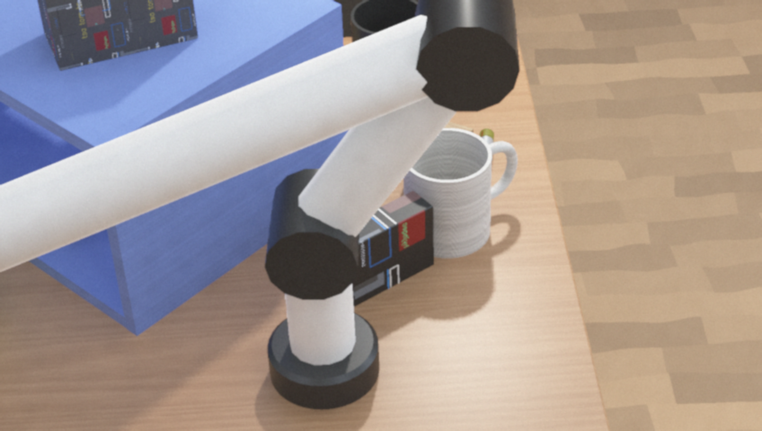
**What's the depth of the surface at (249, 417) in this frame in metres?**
Approx. 1.16 metres.

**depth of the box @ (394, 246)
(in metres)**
Approx. 1.24 metres.

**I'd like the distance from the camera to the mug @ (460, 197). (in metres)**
Approx. 1.26 metres.

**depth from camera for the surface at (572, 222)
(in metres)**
Approx. 2.36 metres.

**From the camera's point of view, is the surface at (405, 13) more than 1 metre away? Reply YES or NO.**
YES.

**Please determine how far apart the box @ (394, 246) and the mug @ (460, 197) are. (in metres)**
Approx. 0.07 metres.

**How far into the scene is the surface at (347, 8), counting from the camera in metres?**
Approx. 1.94 metres.

